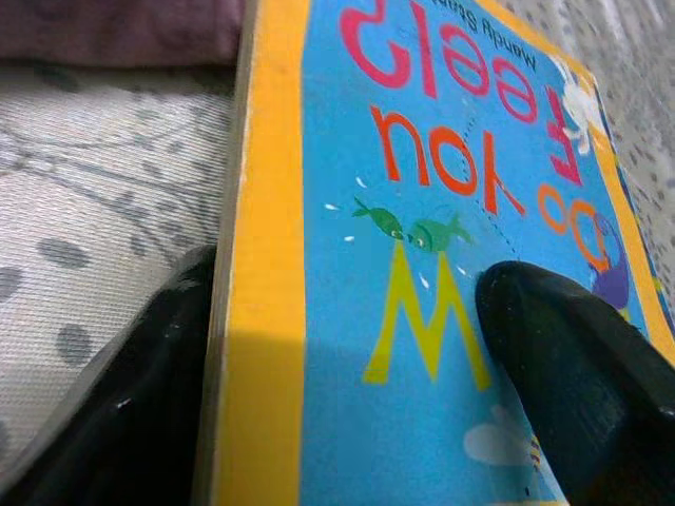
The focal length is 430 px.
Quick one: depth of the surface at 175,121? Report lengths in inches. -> 4.0 in
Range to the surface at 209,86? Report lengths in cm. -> 10.7 cm
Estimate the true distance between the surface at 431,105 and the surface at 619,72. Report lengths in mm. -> 179 mm
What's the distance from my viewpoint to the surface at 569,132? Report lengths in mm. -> 157 mm
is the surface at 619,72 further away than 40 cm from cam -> no
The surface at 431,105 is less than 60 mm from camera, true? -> no
